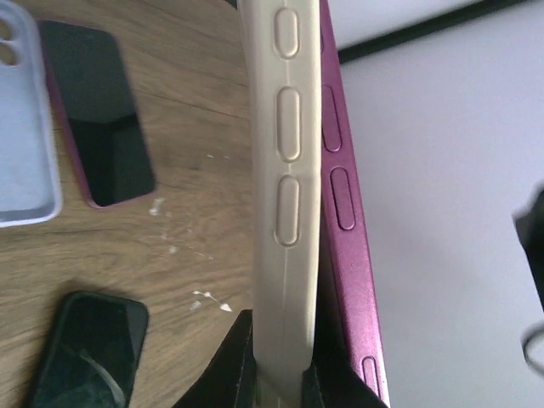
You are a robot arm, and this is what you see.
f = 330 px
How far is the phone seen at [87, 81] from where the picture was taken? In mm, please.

About 269 millimeters.

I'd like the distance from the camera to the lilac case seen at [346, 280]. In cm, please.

About 6.3 centimeters.

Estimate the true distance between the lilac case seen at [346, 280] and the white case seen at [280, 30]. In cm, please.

About 4.5 centimeters.

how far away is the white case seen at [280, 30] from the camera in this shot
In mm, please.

About 52 millimeters.

